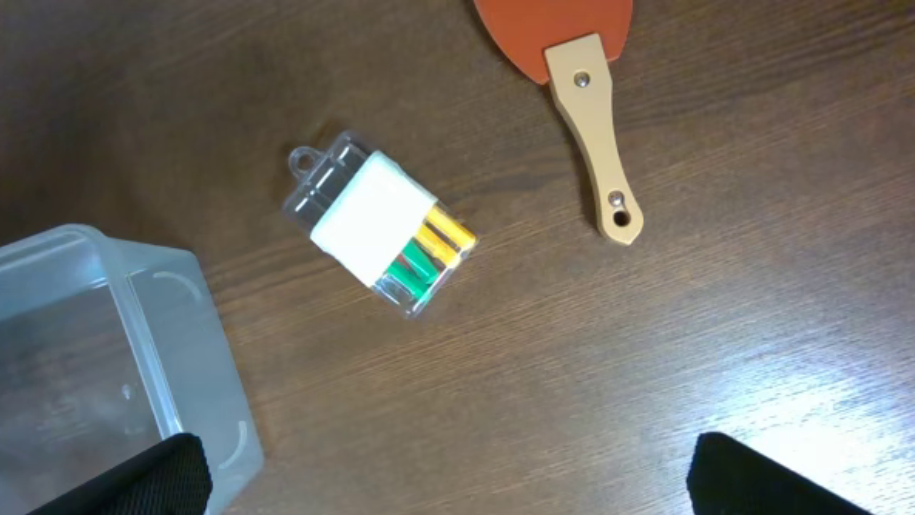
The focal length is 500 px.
The distance separating the wooden handle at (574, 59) from the fingertips is 28 centimeters.
